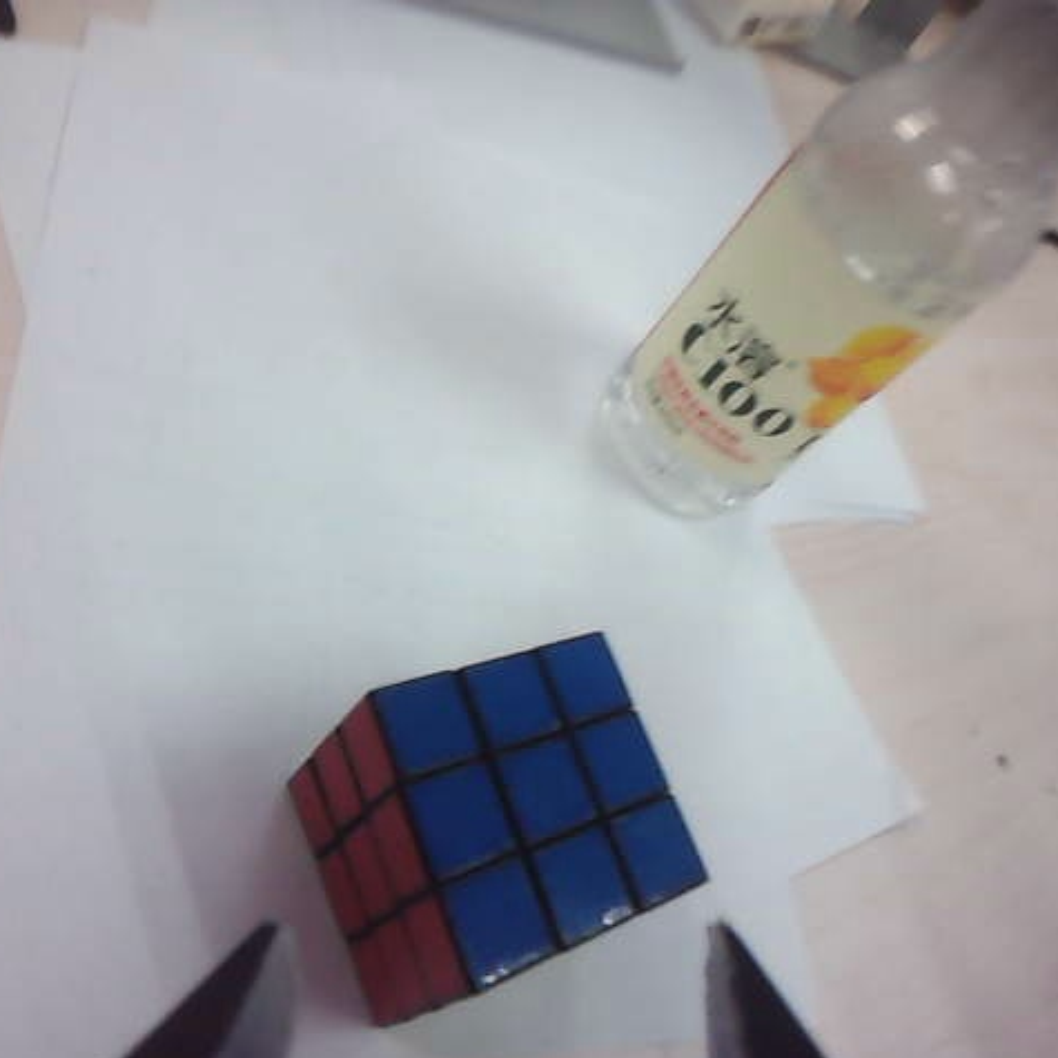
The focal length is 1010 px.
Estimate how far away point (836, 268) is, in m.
0.251
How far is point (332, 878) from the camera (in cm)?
21.8
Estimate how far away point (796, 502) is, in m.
0.365
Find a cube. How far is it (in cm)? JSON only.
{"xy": [488, 811], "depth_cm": 19.0}
